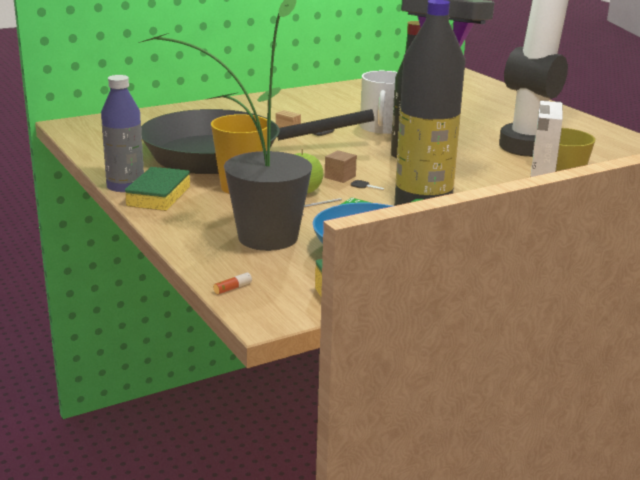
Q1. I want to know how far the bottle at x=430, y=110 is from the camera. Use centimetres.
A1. Approx. 131 centimeters.

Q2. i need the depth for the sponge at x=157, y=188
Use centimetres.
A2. Approx. 139 centimeters.

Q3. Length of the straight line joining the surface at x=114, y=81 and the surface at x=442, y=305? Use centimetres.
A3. Approx. 72 centimeters.

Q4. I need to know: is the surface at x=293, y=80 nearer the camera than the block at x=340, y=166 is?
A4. Nope.

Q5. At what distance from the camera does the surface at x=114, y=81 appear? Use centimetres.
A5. Approx. 139 centimeters.

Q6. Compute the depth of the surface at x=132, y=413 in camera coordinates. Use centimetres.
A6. Approx. 206 centimeters.

